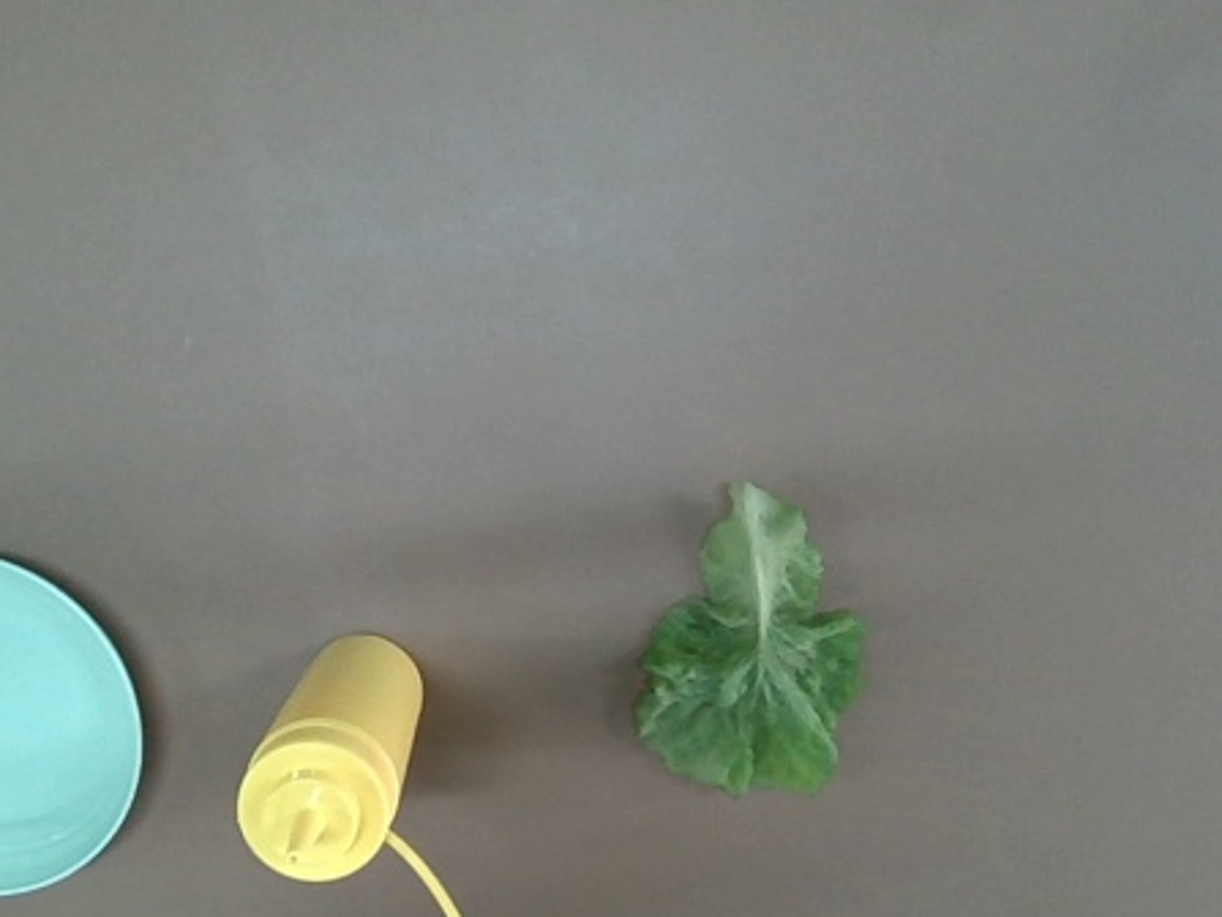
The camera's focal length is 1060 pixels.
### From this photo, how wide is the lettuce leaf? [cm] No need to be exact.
11

